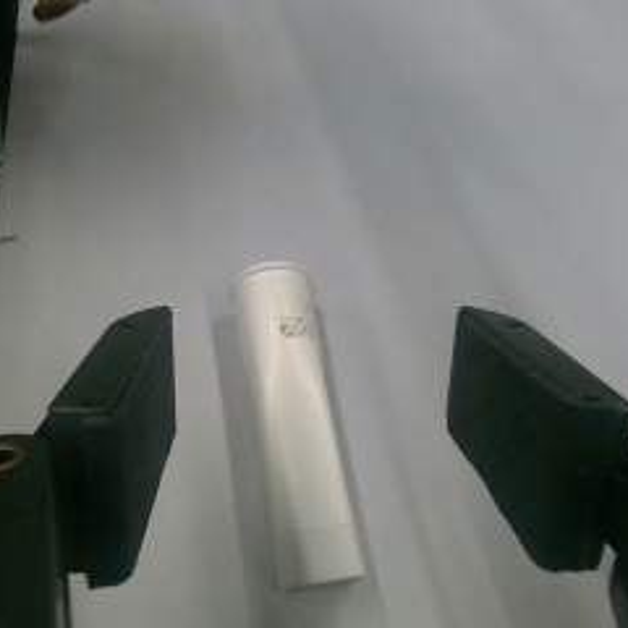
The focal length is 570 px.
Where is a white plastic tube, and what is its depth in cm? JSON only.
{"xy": [270, 291], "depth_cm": 16.8}
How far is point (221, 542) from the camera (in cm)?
15.3
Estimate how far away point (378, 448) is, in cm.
16.8
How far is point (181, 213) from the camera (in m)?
0.219
